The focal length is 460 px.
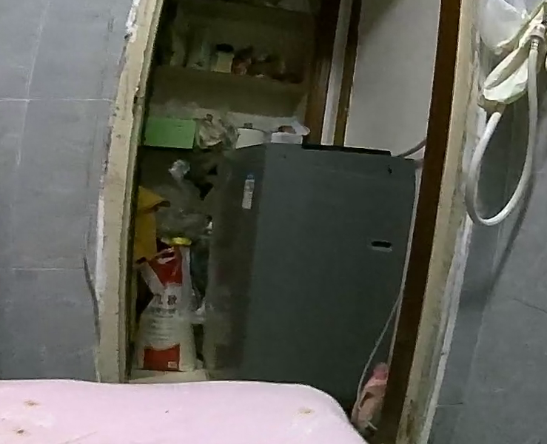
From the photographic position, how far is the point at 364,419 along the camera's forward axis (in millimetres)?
1269

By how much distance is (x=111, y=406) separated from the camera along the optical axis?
0.396 metres

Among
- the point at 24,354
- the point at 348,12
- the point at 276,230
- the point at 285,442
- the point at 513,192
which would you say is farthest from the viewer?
the point at 348,12

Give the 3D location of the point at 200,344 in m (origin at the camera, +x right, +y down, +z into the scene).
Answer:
(-0.302, 0.485, 1.774)

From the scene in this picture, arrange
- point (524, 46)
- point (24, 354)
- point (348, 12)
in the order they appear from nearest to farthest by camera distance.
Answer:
point (24, 354), point (524, 46), point (348, 12)

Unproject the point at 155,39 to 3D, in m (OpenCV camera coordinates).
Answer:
(-0.228, -0.360, 0.807)

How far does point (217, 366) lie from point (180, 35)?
1513mm

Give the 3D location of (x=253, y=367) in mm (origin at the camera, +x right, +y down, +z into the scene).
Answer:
(-61, 414, 1255)

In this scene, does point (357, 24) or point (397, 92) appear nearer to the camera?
point (397, 92)

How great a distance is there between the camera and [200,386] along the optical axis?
1.535 ft

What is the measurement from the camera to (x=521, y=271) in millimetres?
904

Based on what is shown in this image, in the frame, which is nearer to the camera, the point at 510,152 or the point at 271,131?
the point at 510,152

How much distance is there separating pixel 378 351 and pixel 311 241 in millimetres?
421

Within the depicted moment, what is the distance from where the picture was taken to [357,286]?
1.340 meters

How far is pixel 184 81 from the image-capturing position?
6.693 ft

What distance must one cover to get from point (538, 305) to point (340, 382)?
2.329 feet

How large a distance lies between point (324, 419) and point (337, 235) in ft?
3.040

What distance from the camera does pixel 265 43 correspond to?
84.28 inches

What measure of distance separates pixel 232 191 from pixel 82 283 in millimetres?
758

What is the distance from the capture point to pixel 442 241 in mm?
1000

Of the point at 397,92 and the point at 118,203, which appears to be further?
the point at 397,92

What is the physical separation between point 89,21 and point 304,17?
1.644m

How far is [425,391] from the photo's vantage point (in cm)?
100.1
